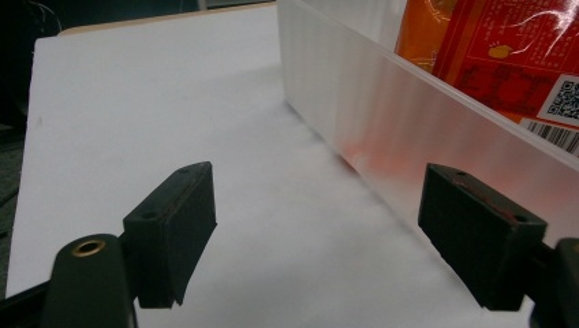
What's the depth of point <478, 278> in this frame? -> In camera coordinates, point <478, 278> has a depth of 3.0 inches.
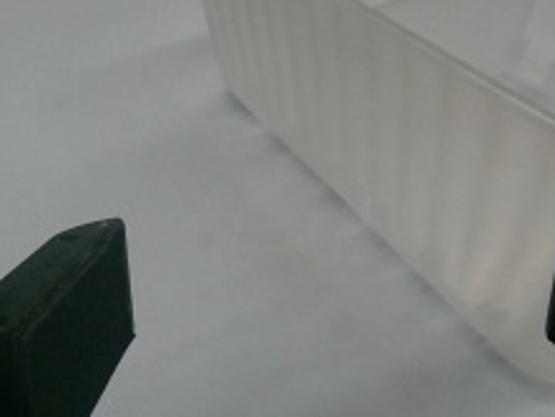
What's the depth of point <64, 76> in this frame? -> In camera coordinates, point <64, 76> has a depth of 11.9 inches.
